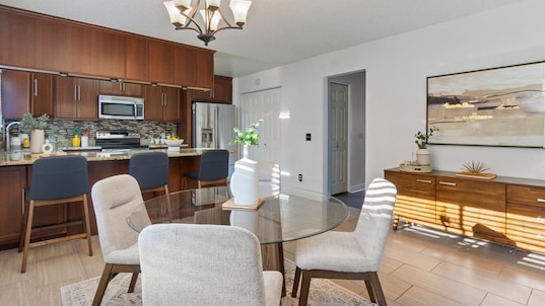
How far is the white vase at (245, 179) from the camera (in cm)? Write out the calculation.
Edges: (243, 157), (245, 205)
True span ~ 31.0 cm
Span in the image = sqrt((245 - 243)**2 + (205 - 157)**2) = 48 px
Focal length ~ 300 px
Distance from the camera = focal length * true span / span in the image = 300 * 31.0 / 48 = 193.8 cm
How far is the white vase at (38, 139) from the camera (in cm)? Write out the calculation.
Edges: (37, 129), (37, 153)
True span ~ 27.4 cm
Span in the image = 153 - 129 = 24 px
Distance from the camera = focal length * true span / span in the image = 300 * 27.4 / 24 = 342.5 cm
